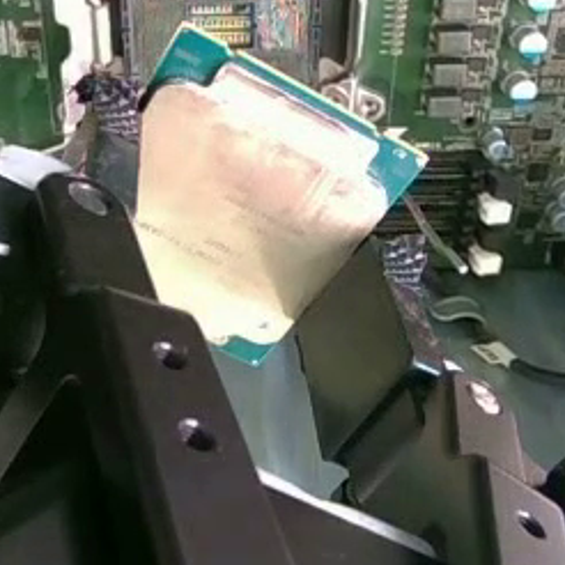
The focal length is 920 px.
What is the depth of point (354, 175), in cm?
14.2
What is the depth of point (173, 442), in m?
0.08
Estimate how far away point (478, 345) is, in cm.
29.1
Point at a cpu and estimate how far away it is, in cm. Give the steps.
Location: (256, 219)
Opposite edges: (141, 147), (342, 262)
Apparent size = √((342 − 141)² + (262 − 147)²) = 232 px
Real size ≈ 3.9 cm
Distance from the camera = focal length × real size ÷ apparent size = 920 × 3.9 ÷ 232 = 15.5 cm
